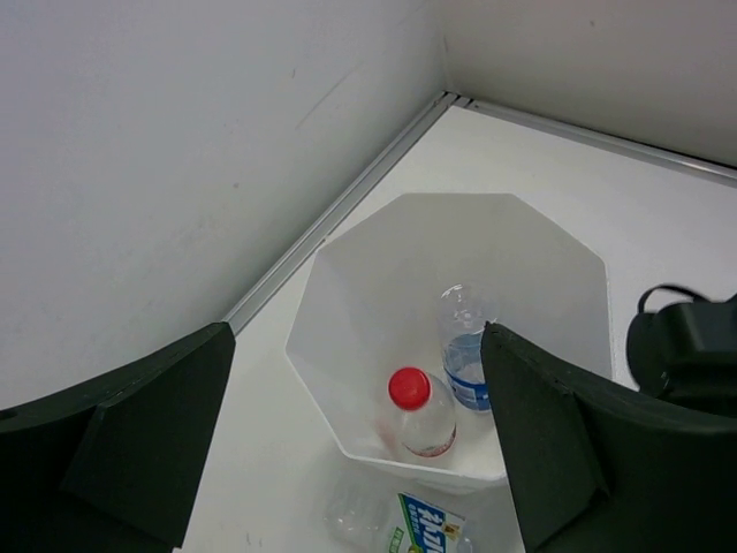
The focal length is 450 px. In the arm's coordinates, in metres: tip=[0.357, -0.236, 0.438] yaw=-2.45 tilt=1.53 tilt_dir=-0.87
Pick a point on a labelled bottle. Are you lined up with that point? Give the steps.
Labelled bottle: pixel (420, 398)
Going straight down, the gripper lands at: (461, 523)
Offset right in the image ≈ -0.007 m
Offset up in the image ≈ 0.062 m
Image right, in the arm's axes = (cos(yaw), sin(yaw)) = (cos(-2.45), sin(-2.45)) = (-0.770, -0.638)
Image up, in the arm's axes = (-sin(yaw), cos(yaw)) = (0.638, -0.770)
Move = offset right · image right + offset up · image up = -0.007 · (-0.770, -0.638) + 0.062 · (0.638, -0.770) = (0.045, -0.043) m
Goal = tip + move = (0.357, -0.236) + (0.045, -0.043) = (0.402, -0.279) m
Length of the move = √(0.045² + (-0.043)²) = 0.062 m
Lined up (within 0.02 m)? 0.062 ≥ 0.02, so no
